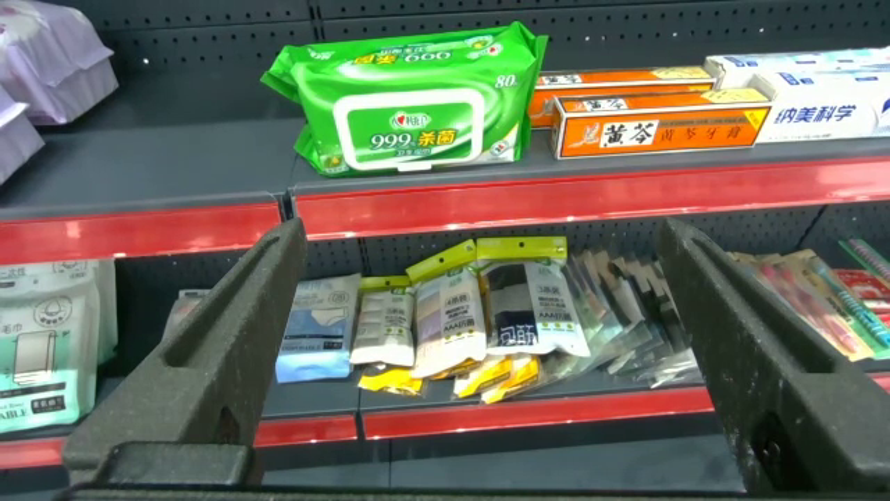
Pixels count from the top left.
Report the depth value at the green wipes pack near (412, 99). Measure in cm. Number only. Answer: 34.1
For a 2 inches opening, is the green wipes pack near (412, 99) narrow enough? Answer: no
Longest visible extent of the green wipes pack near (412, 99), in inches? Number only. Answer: 6.9
